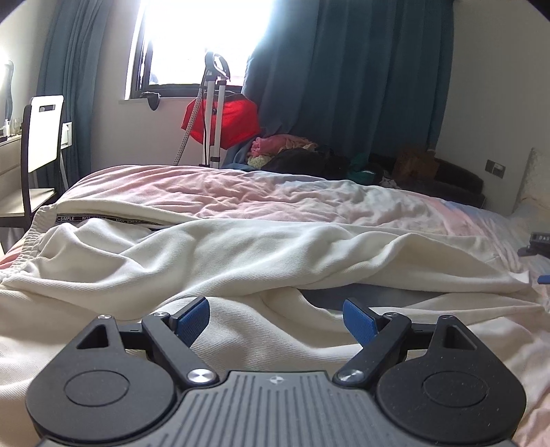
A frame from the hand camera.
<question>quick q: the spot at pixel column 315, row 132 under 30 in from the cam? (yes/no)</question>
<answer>No</answer>
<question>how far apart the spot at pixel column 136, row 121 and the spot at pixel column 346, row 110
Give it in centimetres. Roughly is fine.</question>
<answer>It's about 143 cm.</answer>
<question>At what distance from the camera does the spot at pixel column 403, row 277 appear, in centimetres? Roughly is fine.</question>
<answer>Roughly 31 cm.</answer>
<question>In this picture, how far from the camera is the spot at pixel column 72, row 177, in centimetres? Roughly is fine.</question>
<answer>134 cm, roughly.</answer>
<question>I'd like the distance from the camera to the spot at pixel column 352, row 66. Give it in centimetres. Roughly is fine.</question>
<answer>It's roughly 139 cm from the lens.</answer>
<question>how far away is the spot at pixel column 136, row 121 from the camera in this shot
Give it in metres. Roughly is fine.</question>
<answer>That's 1.40 m.</answer>
